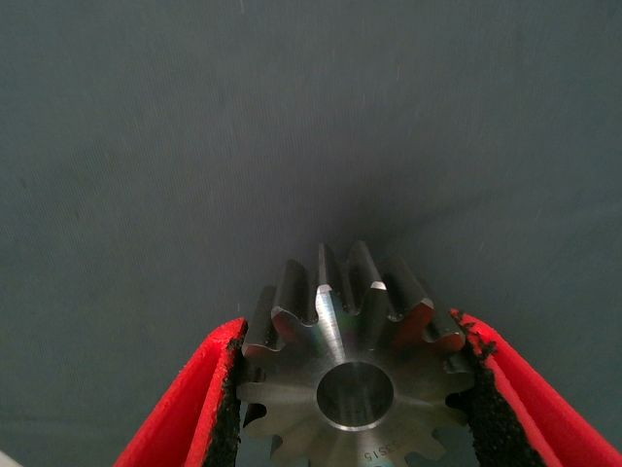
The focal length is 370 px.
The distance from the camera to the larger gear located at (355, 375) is 8 centimeters.
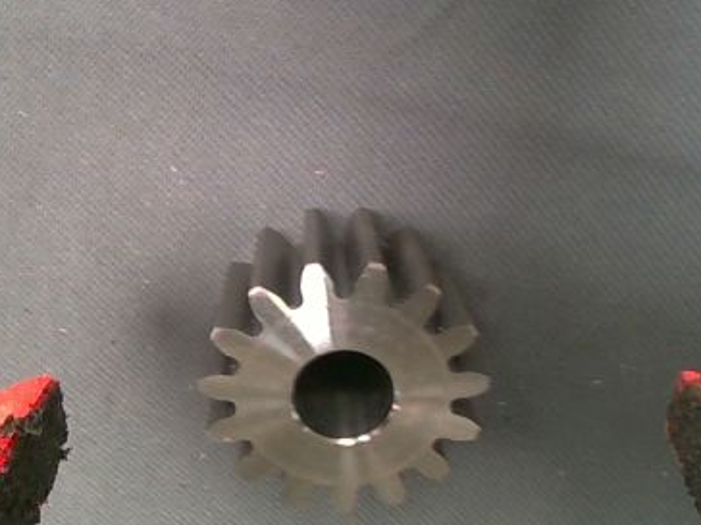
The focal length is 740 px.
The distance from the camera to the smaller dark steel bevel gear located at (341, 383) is 12 centimeters.
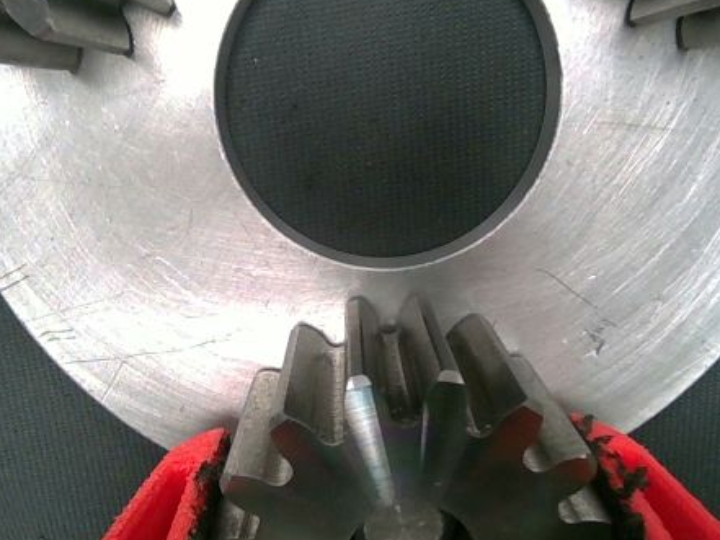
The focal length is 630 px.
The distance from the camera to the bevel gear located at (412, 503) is 7 centimeters.
